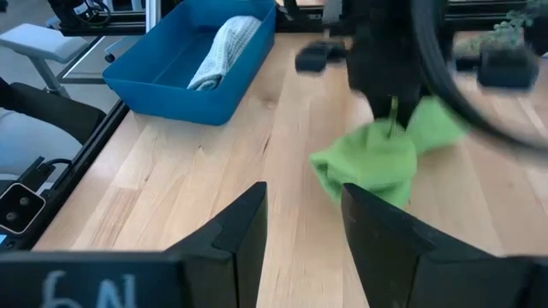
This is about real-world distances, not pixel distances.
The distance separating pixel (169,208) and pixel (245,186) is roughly 8.7 cm.
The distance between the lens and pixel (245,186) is 31.9 cm.
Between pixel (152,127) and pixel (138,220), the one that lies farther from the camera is pixel (152,127).
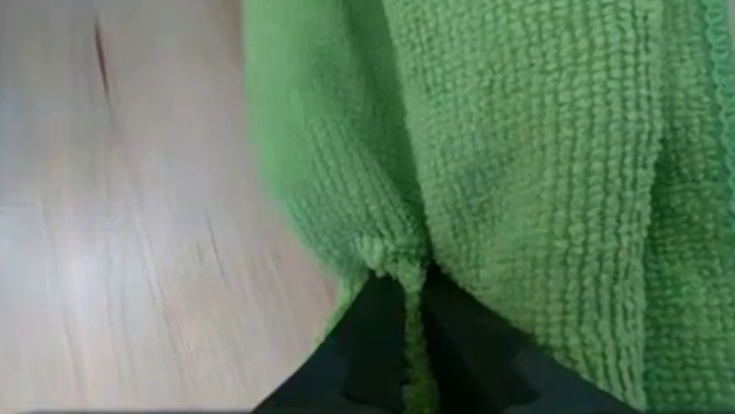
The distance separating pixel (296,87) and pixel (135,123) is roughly 6.5 cm.
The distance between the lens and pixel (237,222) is 13.3 cm.
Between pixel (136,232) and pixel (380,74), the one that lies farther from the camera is pixel (136,232).
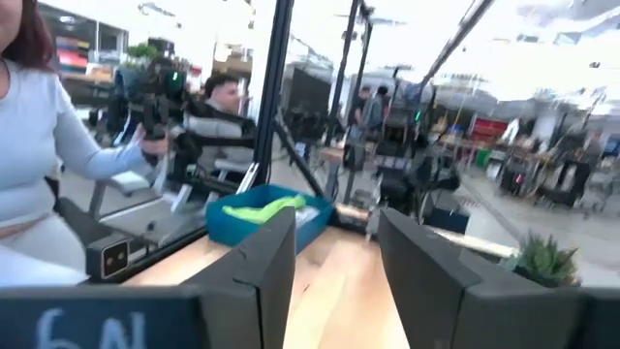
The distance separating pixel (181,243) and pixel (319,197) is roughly 34.8 cm.
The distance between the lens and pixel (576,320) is 3.7 cm.
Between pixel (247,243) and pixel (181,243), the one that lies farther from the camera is pixel (181,243).
